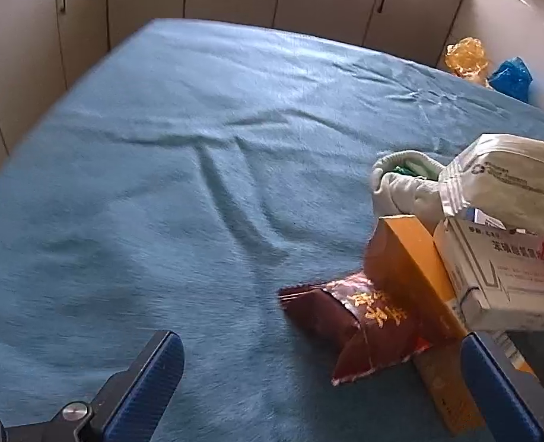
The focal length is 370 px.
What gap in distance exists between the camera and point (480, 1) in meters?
0.963

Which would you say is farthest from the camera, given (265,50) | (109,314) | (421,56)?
(421,56)

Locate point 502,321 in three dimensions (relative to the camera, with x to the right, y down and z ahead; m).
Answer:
(0.093, 0.041, 0.123)

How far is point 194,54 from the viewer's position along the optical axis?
1.181ft

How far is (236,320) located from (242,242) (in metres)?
0.048

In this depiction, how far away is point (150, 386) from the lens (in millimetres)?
90

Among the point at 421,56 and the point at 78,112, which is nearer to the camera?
the point at 78,112

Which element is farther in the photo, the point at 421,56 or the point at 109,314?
the point at 421,56

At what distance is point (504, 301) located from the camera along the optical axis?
0.397 ft

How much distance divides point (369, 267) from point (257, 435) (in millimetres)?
94

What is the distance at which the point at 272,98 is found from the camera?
1.027 feet

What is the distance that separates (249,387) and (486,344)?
0.330ft

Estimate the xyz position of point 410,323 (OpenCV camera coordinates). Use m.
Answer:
(0.056, 0.042, 0.136)

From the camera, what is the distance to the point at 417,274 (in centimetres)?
14.2

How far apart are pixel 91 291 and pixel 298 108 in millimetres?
222

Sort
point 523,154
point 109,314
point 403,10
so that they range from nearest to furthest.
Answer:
point 523,154 → point 109,314 → point 403,10

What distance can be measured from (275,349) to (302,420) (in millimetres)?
36

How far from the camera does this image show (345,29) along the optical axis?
125.8 cm

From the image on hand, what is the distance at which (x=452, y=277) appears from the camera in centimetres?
13.6

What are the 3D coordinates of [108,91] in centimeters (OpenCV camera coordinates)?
(-15.0, -11.5, 29.2)

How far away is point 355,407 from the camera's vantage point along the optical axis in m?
0.145

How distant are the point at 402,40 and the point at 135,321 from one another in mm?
1455

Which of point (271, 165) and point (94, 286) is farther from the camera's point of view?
point (271, 165)
